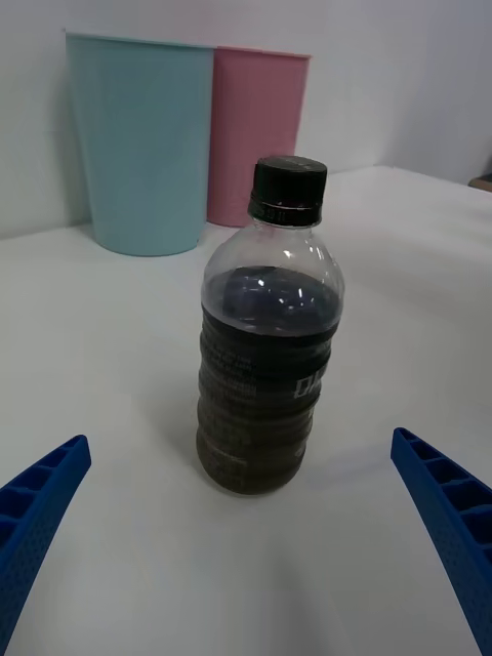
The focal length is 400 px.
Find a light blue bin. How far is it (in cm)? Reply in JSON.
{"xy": [144, 130], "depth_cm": 42.0}
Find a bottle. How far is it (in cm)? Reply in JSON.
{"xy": [272, 309], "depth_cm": 17.0}
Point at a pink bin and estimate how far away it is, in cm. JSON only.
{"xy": [253, 106], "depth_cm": 50.8}
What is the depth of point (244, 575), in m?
0.204
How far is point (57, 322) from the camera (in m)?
0.375
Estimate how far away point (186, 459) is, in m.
0.259
